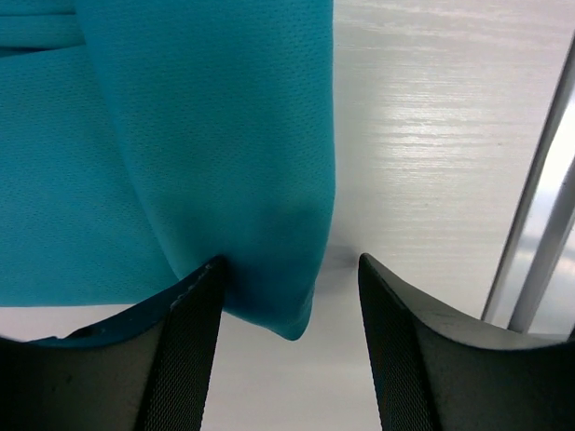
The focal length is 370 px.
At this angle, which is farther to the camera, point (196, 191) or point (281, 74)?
point (196, 191)

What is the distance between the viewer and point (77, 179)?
0.134 meters

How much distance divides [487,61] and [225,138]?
3.46 inches

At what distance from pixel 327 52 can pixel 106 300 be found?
5.40 inches

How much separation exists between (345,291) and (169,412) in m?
0.095

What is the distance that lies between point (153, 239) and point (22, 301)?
7.4 cm

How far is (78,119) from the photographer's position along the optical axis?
4.87 inches

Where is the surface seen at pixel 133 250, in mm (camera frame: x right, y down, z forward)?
(-62, 14, 149)

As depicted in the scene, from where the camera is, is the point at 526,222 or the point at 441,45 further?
the point at 526,222

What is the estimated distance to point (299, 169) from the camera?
116 millimetres

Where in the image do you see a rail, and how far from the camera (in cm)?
(548,206), 13.8 cm

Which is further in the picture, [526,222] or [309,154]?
[526,222]

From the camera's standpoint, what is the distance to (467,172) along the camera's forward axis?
0.134 metres

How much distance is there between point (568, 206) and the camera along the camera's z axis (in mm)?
137

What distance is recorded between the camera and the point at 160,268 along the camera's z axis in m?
0.152

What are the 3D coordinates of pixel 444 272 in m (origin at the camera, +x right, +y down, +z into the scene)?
(0.067, 0.024, 0.155)

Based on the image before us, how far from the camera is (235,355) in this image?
18.1 cm

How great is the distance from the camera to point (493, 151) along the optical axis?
0.425 feet
